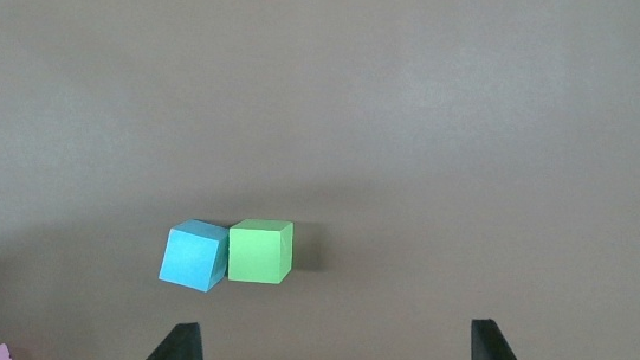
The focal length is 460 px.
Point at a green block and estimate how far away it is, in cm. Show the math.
Location: (259, 242)
Opposite edges: (228, 249), (291, 252)
Size in the image = sqrt((291 - 228)^2 + (252 - 249)^2) = 63 px
Actual size: about 7.2 cm
Distance = focal length * actual size / size in the image = 460 * 7.2 / 63 = 52.6 cm
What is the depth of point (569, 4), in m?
0.549
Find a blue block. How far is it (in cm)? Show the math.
Location: (195, 258)
Opposite edges: (189, 286), (205, 223)
Size in the image = sqrt((205 - 189)^2 + (286 - 223)^2) = 65 px
Actual size: about 7.5 cm
Distance = focal length * actual size / size in the image = 460 * 7.5 / 65 = 53.1 cm
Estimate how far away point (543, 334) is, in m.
0.570
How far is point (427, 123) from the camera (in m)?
0.563
